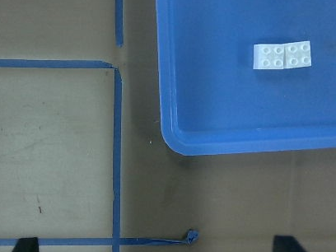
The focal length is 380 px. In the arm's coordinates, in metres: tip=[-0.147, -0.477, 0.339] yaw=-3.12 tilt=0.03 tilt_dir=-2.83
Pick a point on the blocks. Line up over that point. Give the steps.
Blocks: pixel (282, 56)
Going straight down, the gripper lands at: (129, 121)
Gap right in the image: about 0.195 m
Gap up in the image: about 0.084 m
Image right, in the arm's axes = (cos(yaw), sin(yaw)) = (cos(-3.12), sin(-3.12)) = (-1.000, -0.022)
Image up, in the arm's axes = (-sin(yaw), cos(yaw)) = (0.022, -1.000)
Move = gap right * image right + gap up * image up = 0.195 * (-1.000, -0.022) + 0.084 * (0.022, -1.000) = (-0.193, -0.088) m
Goal = tip + move = (-0.147, -0.477) + (-0.193, -0.088) = (-0.340, -0.565) m
Distance to move = sqrt((-0.193)^2 + (-0.088)^2) = 0.212 m
Lined up to begin with (within 0.02 m)? 0.212 >= 0.02, so no
